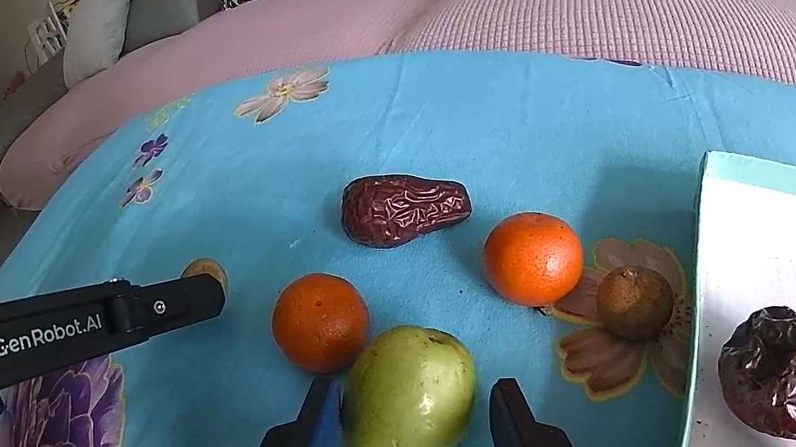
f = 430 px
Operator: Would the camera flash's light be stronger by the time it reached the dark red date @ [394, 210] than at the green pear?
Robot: no
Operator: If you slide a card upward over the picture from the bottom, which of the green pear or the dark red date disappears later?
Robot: the dark red date
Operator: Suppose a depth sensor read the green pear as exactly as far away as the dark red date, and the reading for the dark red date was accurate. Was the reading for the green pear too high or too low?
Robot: too high
